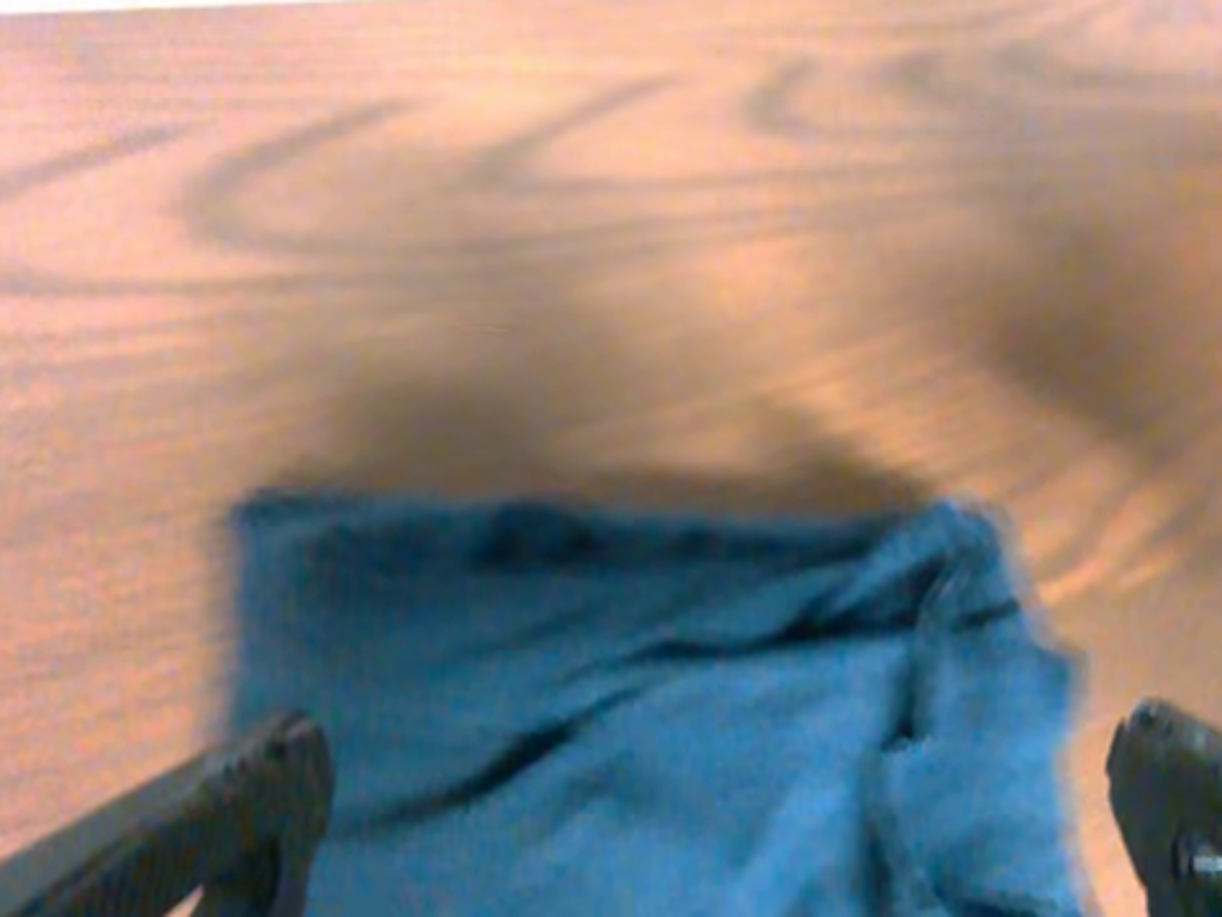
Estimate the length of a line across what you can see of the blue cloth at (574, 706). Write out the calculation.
True size ≈ 26.0 cm
Edges: (235, 704), (1067, 711)
Apparent size = √((1067 − 235)² + (711 − 704)²) = 832 px
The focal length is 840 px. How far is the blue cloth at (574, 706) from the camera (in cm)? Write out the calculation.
Depth = focal length × true size ÷ apparent size = 840 × 26.0 ÷ 832 = 26.2 cm
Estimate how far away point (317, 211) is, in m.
0.319
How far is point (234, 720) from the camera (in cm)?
24.3
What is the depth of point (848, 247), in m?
0.381
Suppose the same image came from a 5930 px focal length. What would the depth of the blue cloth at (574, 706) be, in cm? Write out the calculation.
Depth = focal length × true size ÷ apparent size = 5930 × 26.0 ÷ 832 = 185.3 cm
